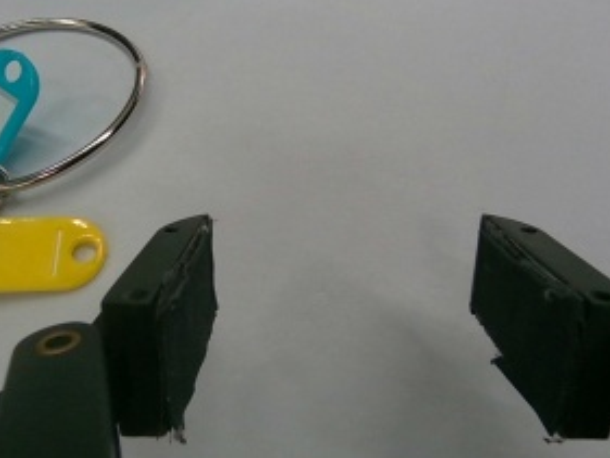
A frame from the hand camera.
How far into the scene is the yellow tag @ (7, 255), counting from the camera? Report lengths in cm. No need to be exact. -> About 13 cm
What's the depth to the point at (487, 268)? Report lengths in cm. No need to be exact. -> About 9 cm
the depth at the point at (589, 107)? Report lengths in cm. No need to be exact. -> About 17 cm
